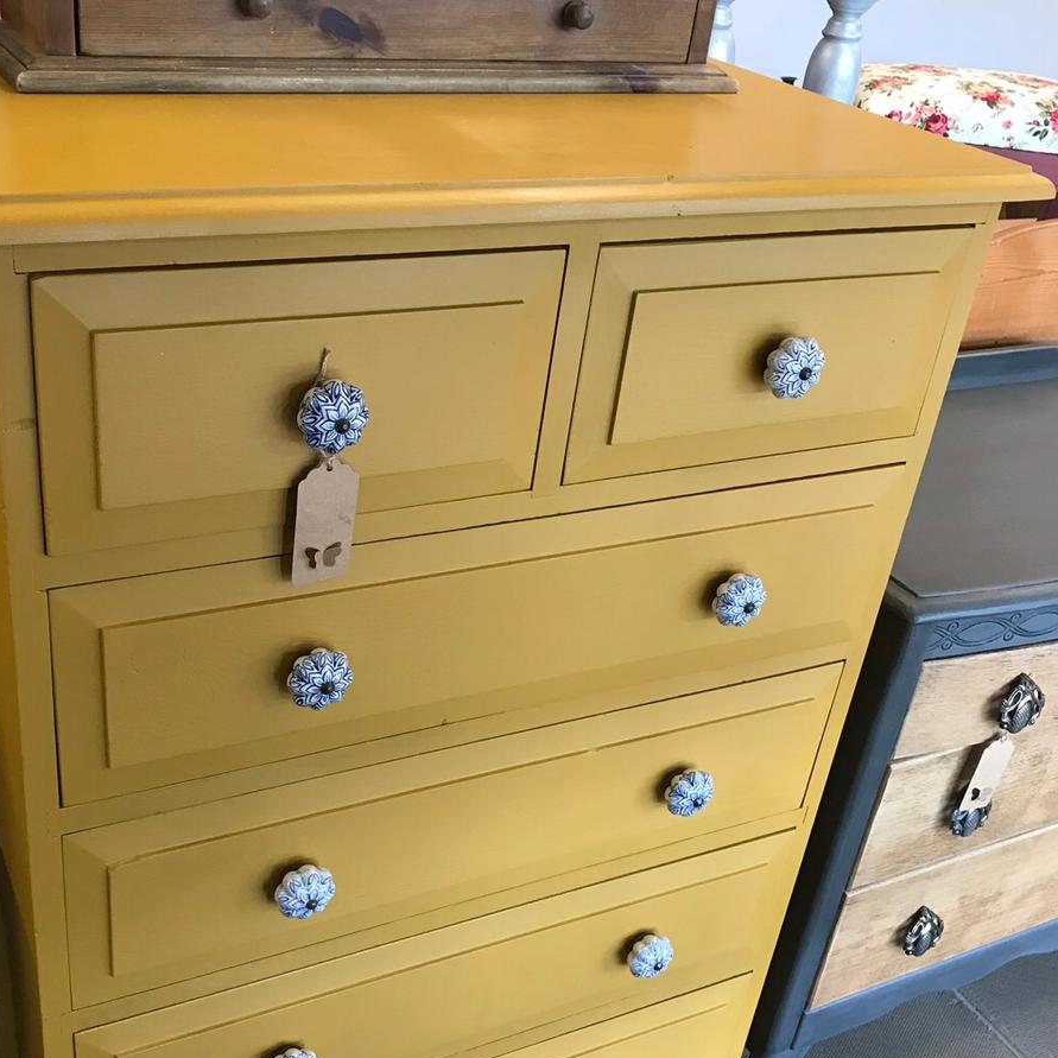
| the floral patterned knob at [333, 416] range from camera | 1.2 m |
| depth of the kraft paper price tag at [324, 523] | 1.2 m |
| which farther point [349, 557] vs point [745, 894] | point [745, 894] |
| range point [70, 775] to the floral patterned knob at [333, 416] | 0.3 m |
